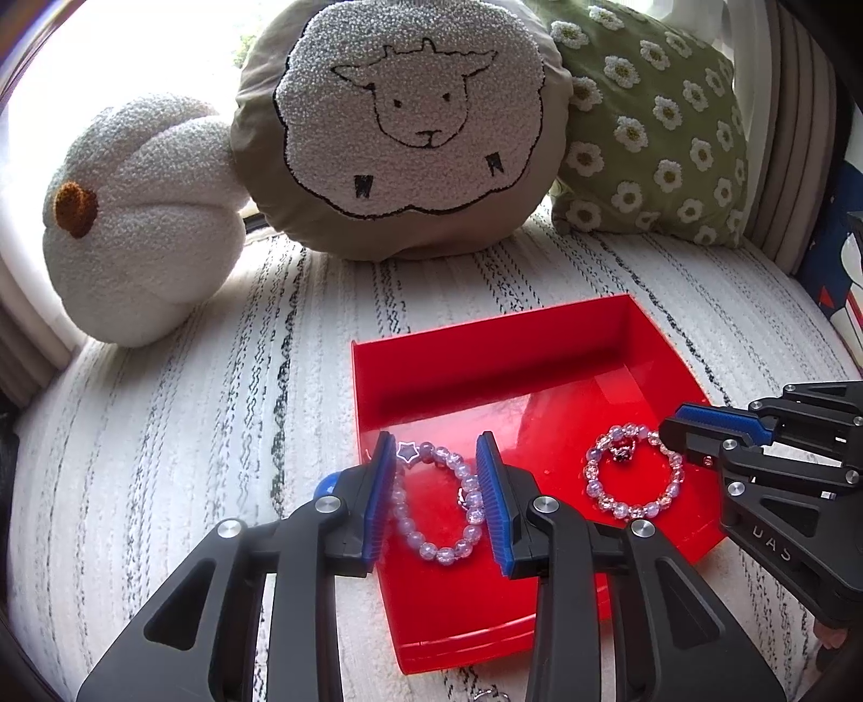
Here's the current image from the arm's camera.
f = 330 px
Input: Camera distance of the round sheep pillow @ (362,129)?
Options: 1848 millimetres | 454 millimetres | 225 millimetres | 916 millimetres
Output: 225 millimetres
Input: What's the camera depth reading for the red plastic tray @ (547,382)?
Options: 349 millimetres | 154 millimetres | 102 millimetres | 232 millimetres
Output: 232 millimetres
